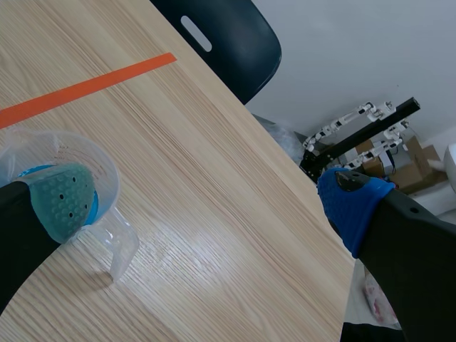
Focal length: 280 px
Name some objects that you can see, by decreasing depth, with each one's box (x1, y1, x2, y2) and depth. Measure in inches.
- cardboard box: [390, 136, 447, 195], 74.6 in
- cardboard box: [356, 140, 385, 177], 73.4 in
- clear plastic bag: [259, 120, 304, 165], 71.4 in
- dark blue chair: [150, 0, 281, 104], 25.2 in
- orange tape strip: [0, 53, 177, 129], 11.9 in
- clear plastic measuring cup: [0, 127, 139, 281], 8.7 in

